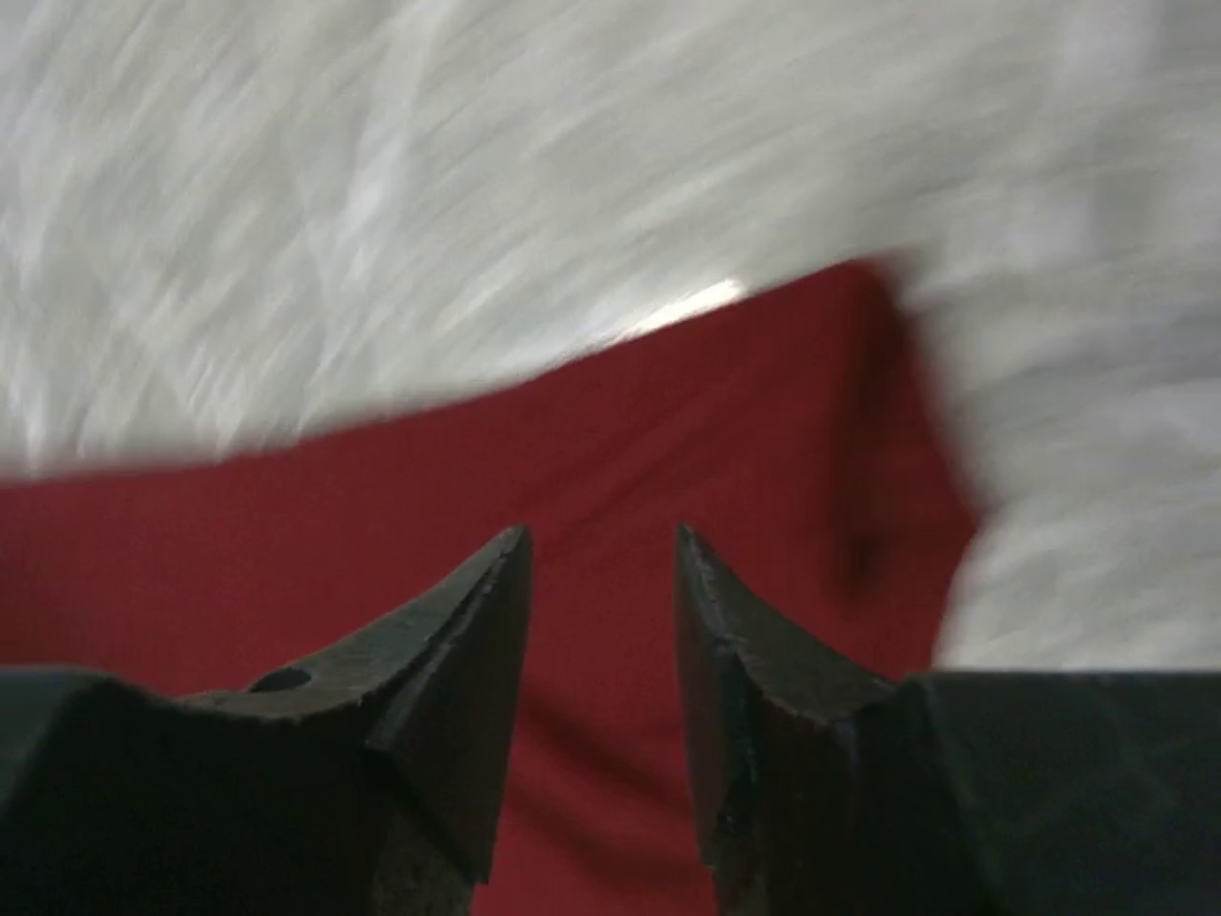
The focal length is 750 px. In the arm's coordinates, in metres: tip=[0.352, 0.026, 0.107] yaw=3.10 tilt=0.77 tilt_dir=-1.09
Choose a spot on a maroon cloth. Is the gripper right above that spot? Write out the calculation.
Maroon cloth: pixel (765, 420)
Where the gripper would land: (736, 456)
Offset right in the picture ~ 0.009 m
Offset up in the picture ~ 0.011 m
Picture right, in the arm's axes = (cos(yaw), sin(yaw)) = (cos(3.10), sin(3.10)) = (-0.999, 0.042)
Picture up, in the arm's axes = (-sin(yaw), cos(yaw)) = (-0.042, -0.999)
Move = offset right * picture right + offset up * picture up = 0.009 * (-0.999, 0.042) + 0.011 * (-0.042, -0.999) = (-0.009, -0.011) m
New position = tip + move = (0.352, 0.026) + (-0.009, -0.011) = (0.343, 0.015) m
Distance to move = sqrt((-0.009)**2 + (-0.011)**2) = 0.014 m
Lined up (within 0.02 m)? 0.014 < 0.02, so yes
